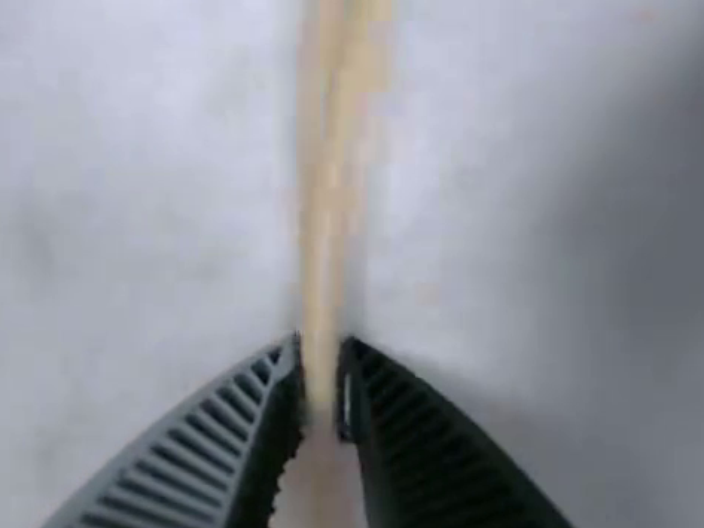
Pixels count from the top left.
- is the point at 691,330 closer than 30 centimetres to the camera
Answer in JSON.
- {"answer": true}
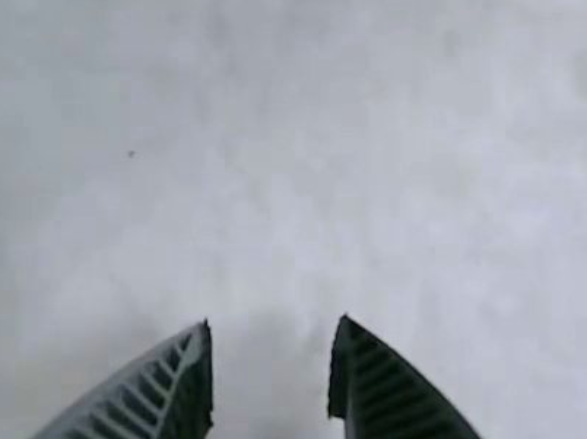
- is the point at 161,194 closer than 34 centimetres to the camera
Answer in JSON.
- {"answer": true}
